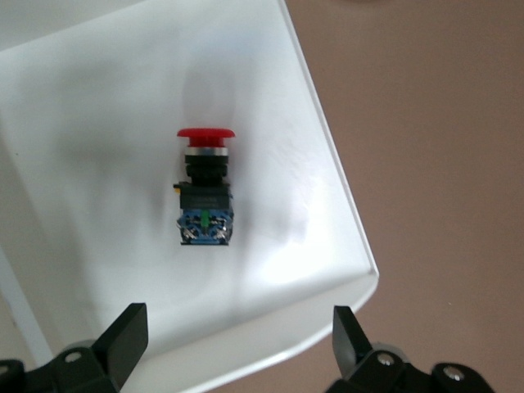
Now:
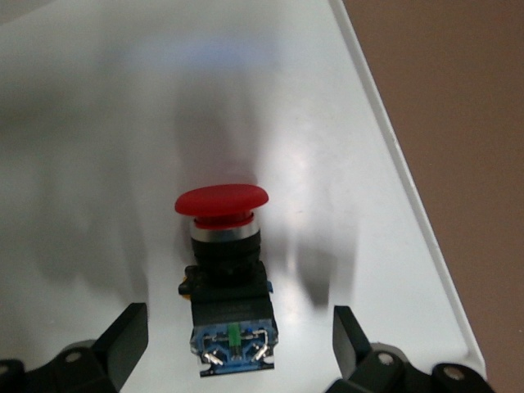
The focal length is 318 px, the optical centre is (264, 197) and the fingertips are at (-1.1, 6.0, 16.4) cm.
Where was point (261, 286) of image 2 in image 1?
[225, 189]
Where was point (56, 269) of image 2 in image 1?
[104, 170]
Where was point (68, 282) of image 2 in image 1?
[110, 179]
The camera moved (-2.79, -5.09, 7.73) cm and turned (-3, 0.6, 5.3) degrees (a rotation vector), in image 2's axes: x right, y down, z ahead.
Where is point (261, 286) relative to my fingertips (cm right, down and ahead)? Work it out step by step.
Match in image 1: (225, 189)
Lens distortion: small
With the camera's turn undone = (225, 189) rotated by (3, -0.6, -5.3) degrees = (220, 176)
Shift in y = 176 - 286 = -110 px
Pixels from centre = 176 - 197 = -21 px
Depth = (focal length × move down - pixels from centre × move ahead) / shift = (318 × (-5.09) - (-21) × 7.73) / (-110) = (-1618.62 - (-162.33)) / (-110) = -1456.29 / (-110) = 13.2 cm
Right of the camera = (x - centre x) × depth / focal length = (261 - 264) × 13.2 / 318 = -0.1 cm
Down from the camera = (y - centre y) × depth / focal length = (286 - 197) × 13.2 / 318 = 3.7 cm
From the fingertips = (right, down, depth) - fingertips = (-0.1, 3.7, 13.2) - (-1.1, 6.0, 16.4) = (1.0, -2.3, -3.2) cm
Would the fingertips close on that exact spot? no
